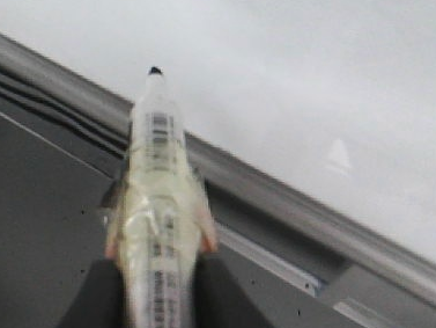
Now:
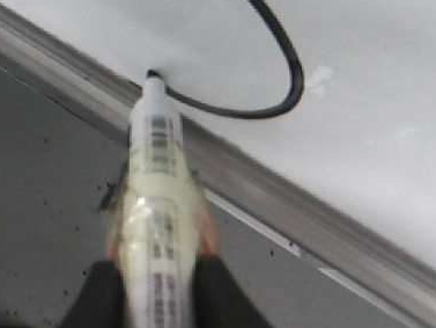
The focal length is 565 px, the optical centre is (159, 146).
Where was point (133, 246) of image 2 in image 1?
moved
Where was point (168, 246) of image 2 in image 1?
moved
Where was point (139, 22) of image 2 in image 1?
[164, 73]
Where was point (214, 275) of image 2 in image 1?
on the gripper
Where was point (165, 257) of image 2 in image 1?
moved
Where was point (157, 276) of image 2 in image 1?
moved
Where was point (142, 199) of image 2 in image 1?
moved
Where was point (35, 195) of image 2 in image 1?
[73, 263]
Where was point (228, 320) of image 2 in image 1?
on the gripper
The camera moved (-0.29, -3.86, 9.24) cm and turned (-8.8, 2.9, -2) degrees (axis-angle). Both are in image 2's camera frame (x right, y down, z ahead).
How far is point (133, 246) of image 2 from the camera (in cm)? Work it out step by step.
Match in image 1: it moved, so can't triangulate
Estimated depth ≈ 11.2 cm
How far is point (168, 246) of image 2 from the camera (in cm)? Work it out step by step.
Match in image 1: it moved, so can't triangulate
Estimated depth ≈ 11.1 cm
